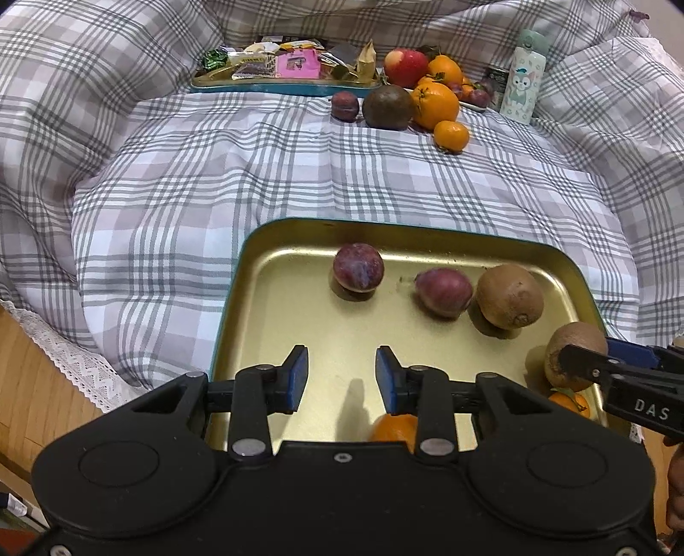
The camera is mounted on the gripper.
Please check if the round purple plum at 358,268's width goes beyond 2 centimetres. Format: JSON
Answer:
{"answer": true}
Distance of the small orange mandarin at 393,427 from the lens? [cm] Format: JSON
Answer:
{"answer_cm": 15.6}
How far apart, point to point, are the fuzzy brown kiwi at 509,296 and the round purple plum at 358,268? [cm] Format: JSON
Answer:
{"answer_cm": 11.5}
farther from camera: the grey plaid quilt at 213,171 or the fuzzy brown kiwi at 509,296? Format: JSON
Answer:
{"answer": "grey plaid quilt"}
